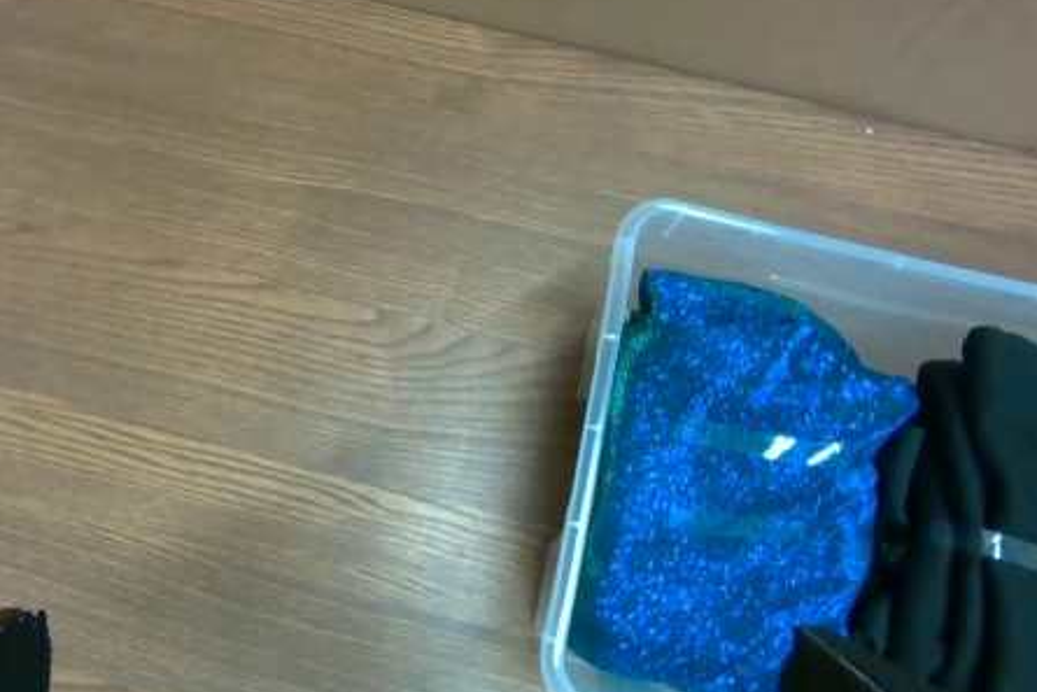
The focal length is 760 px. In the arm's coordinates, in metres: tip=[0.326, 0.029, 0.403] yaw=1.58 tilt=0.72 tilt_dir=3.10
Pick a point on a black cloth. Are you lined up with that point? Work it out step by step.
Black cloth: at (1021, 457)
Going straight down, the gripper lands at: (377, 601)
Gap right in the image ≈ 0.325 m
Gap up in the image ≈ 0.076 m
Image right, in the arm's axes = (cos(yaw), sin(yaw)) = (cos(1.58), sin(1.58)) = (-0.009, 1.000)
Image up, in the arm's axes = (-sin(yaw), cos(yaw)) = (-1.000, -0.009)
Move = gap right * image right + gap up * image up = 0.325 * (-0.009, 1.000) + 0.076 * (-1.000, -0.009) = (-0.079, 0.324) m
Goal = tip + move = (0.326, 0.029) + (-0.079, 0.324) = (0.247, 0.353) m
Length of the move = sqrt((-0.079)^2 + 0.324^2) = 0.333 m
Lined up (within 0.02 m)? 0.333 >= 0.02, so no
